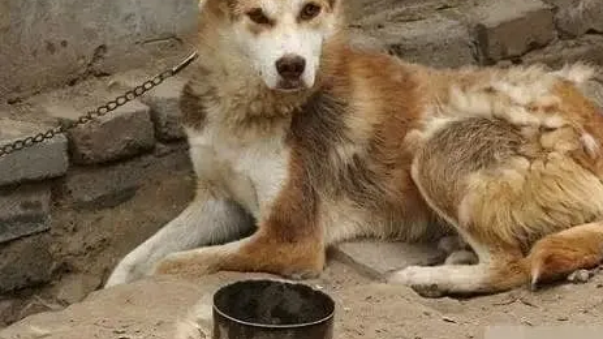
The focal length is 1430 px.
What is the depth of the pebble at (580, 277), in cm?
521.5
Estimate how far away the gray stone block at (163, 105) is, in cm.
606.2
